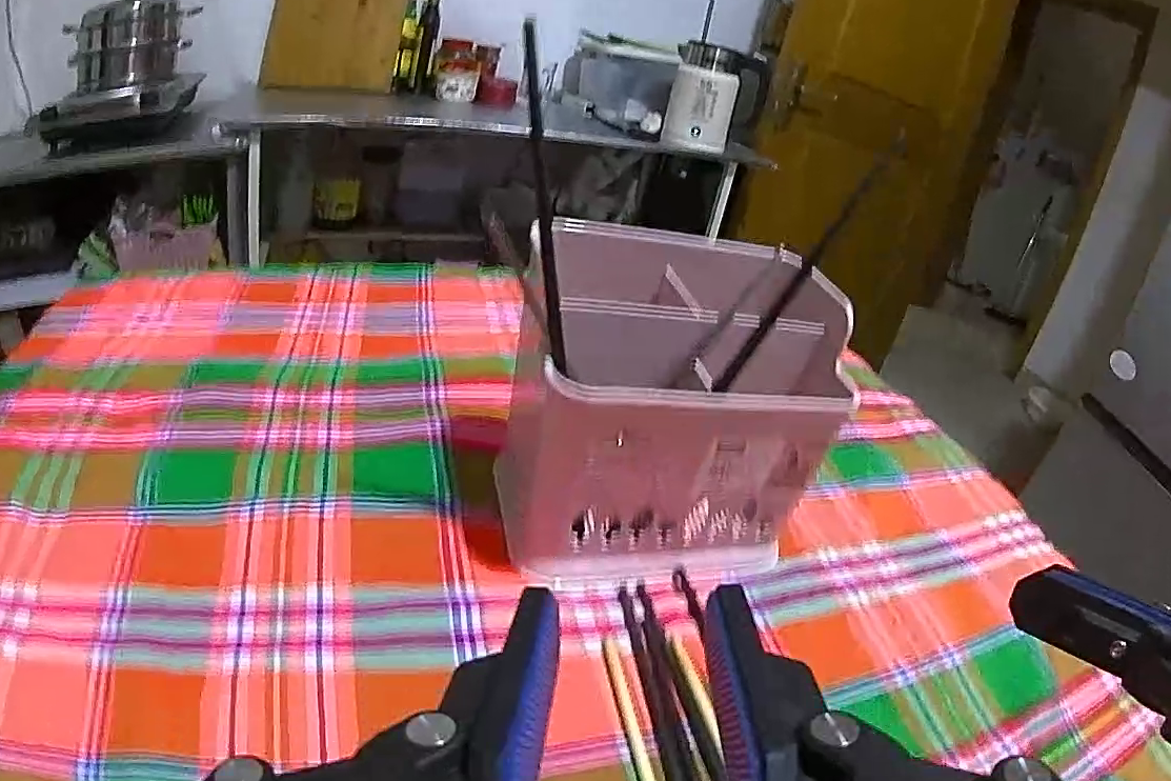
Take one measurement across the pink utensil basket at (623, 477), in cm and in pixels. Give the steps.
Physical size ≈ 17.1 cm
Edges: (654, 577), (705, 239)
Apparent size = √((705 - 654)² + (577 - 239)²) = 342 px
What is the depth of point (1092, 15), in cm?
212.7
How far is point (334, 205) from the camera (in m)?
1.324
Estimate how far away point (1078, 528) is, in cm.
97.3
